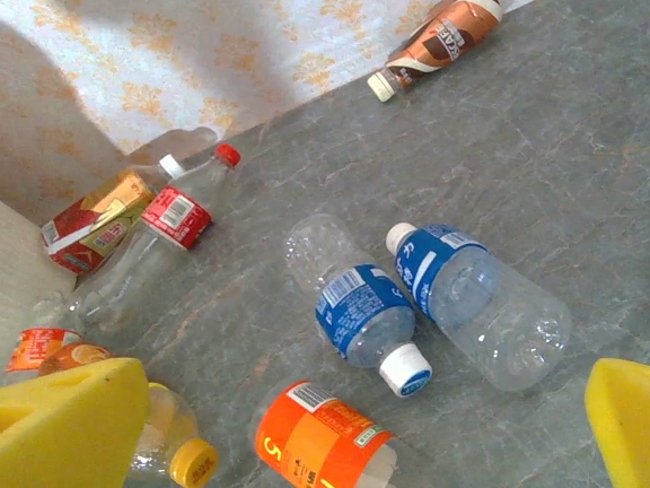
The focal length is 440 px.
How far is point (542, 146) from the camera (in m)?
0.403
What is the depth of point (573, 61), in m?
0.447
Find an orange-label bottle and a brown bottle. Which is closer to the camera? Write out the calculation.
Orange-label bottle: at (319, 443), depth ≈ 26.6 cm
Brown bottle: at (457, 24), depth ≈ 47.7 cm
Comparison: 26.6 < 47.7
Closer: orange-label bottle
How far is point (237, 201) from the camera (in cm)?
52.5
